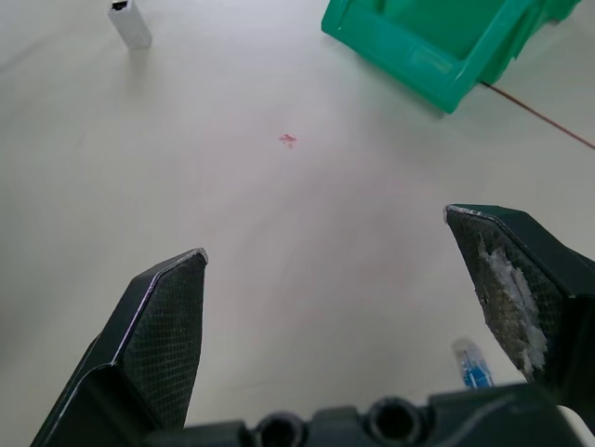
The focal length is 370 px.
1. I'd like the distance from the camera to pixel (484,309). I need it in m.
approx. 0.085m
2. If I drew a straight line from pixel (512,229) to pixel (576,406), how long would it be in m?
approx. 0.032m
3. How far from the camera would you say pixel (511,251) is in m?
approx. 0.070m
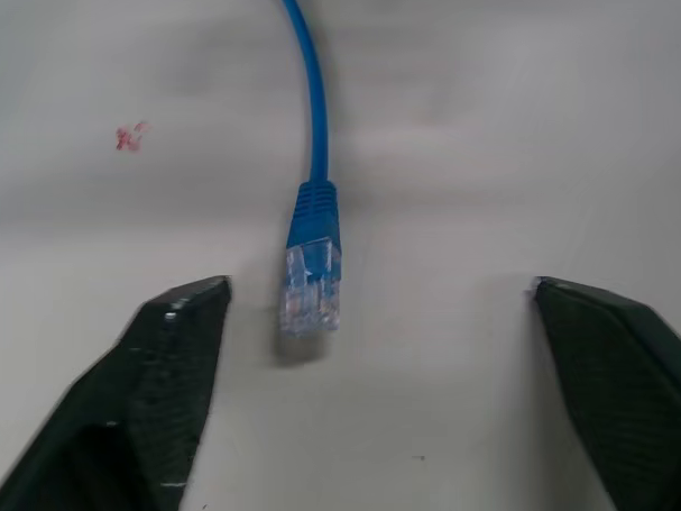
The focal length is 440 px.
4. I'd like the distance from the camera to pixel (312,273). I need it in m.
approx. 0.093m
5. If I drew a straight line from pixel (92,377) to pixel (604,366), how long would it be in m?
approx. 0.080m
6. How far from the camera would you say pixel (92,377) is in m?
approx. 0.062m
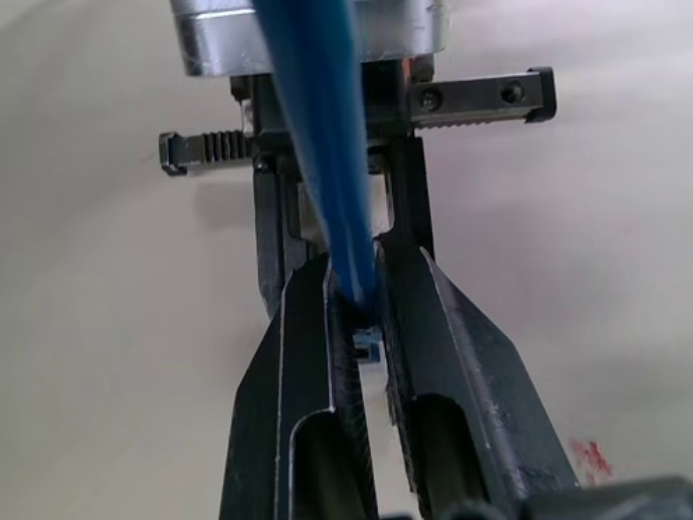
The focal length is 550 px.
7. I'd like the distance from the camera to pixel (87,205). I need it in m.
approx. 0.185m
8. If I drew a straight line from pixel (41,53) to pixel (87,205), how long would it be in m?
approx. 0.066m
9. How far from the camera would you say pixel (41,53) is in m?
approx. 0.198m
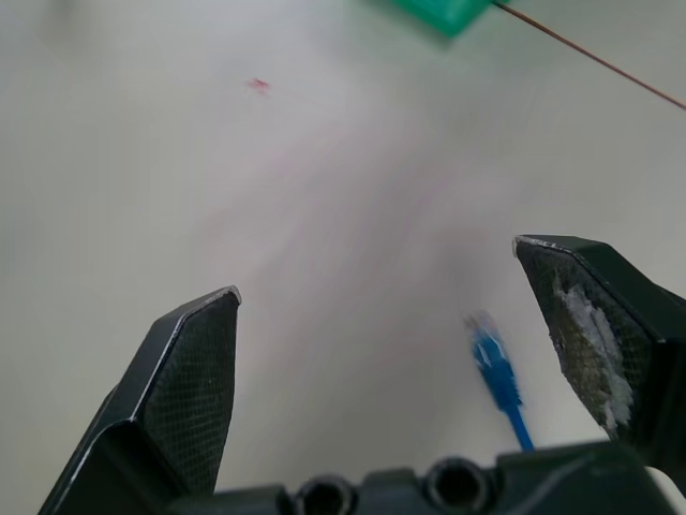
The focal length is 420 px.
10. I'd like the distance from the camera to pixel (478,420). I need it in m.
approx. 0.173m
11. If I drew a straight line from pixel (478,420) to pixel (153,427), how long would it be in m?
approx. 0.145m
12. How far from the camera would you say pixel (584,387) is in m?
approx. 0.077m
